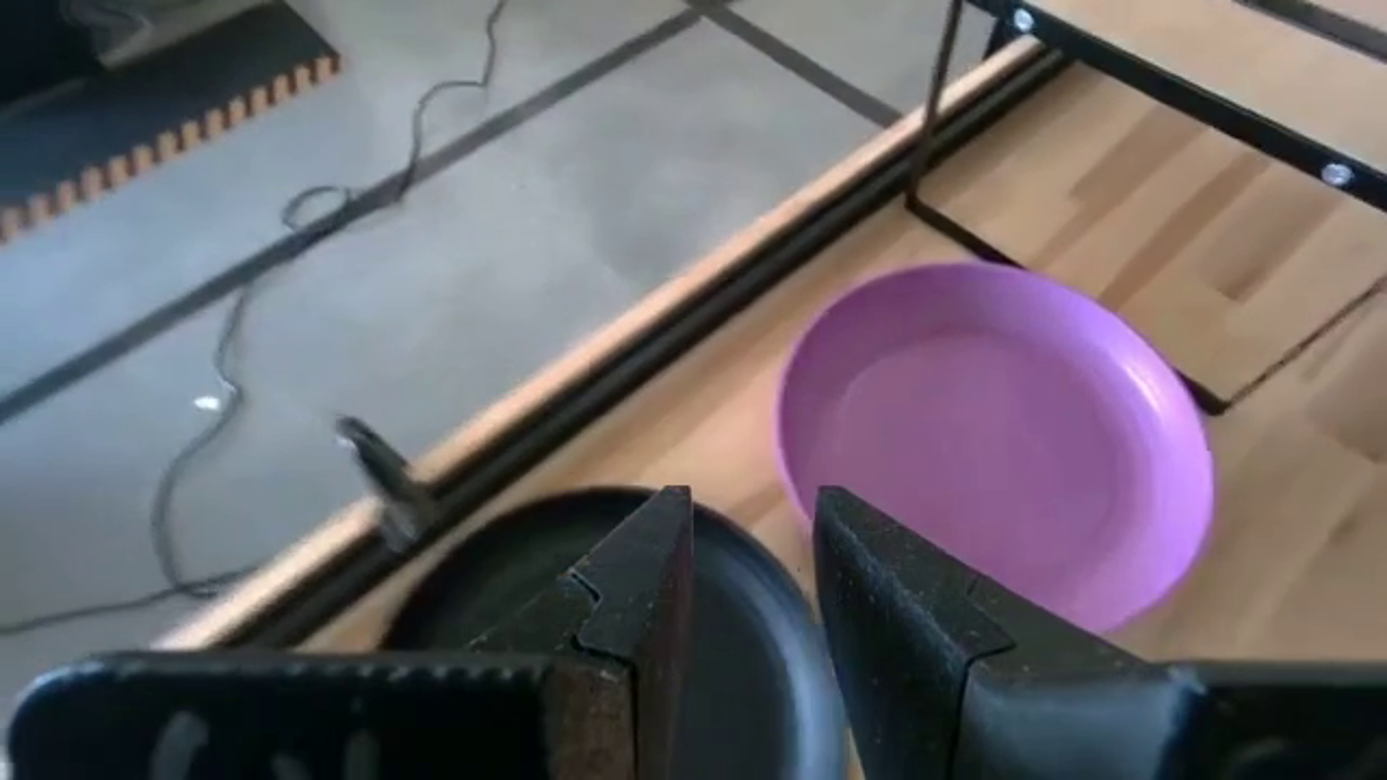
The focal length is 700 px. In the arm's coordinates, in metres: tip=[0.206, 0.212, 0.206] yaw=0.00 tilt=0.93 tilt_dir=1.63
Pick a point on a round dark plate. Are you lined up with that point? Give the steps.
Round dark plate: at (763, 726)
Where the gripper would land if lowered straight down: (766, 725)
Gap right in the picture ≈ -0.001 m
Gap up in the picture ≈ -0.001 m
Picture right, in the arm's axes = (cos(yaw), sin(yaw)) = (cos(0.00), sin(0.00)) = (1.000, 0.000)
Picture up, in the arm's axes = (-sin(yaw), cos(yaw)) = (0.000, 1.000)
Move = gap right * picture right + gap up * picture up = -0.001 * (1.000, 0.000) + (-0.001) * (0.000, 1.000) = (-0.001, -0.001) m
Goal = tip + move = (0.206, 0.212) + (-0.001, -0.001) = (0.205, 0.211) m
Distance to move = sqrt((-0.001)^2 + (-0.001)^2) = 0.001 m
Lined up (within 0.02 m)? 0.001 < 0.02, so yes
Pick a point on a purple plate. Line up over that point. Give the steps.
Purple plate: at (984, 404)
Where the gripper would land if lowered straight down: (766, 725)
Gap right in the picture ≈ 0.119 m
Gap up in the picture ≈ 0.150 m
Picture right, in the arm's axes = (cos(yaw), sin(yaw)) = (cos(0.00), sin(0.00)) = (1.000, 0.000)
Picture up, in the arm's axes = (-sin(yaw), cos(yaw)) = (0.000, 1.000)
Move = gap right * picture right + gap up * picture up = 0.119 * (1.000, 0.000) + 0.150 * (0.000, 1.000) = (0.119, 0.150) m
Goal = tip + move = (0.206, 0.212) + (0.119, 0.150) = (0.325, 0.362) m
Distance to move = sqrt(0.119^2 + 0.150^2) = 0.191 m
Lined up to begin with (within 0.02 m)? 0.191 >= 0.02, so no
